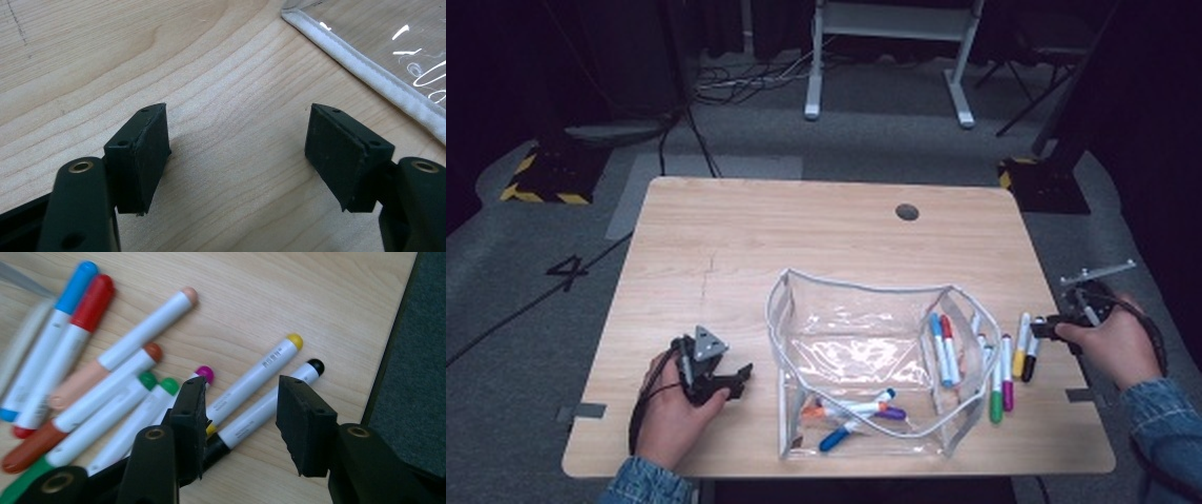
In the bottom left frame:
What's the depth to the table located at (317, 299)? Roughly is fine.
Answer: Around 18 cm.
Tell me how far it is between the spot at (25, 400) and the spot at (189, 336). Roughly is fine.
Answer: Around 13 cm.
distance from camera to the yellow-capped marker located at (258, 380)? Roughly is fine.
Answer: Around 17 cm.
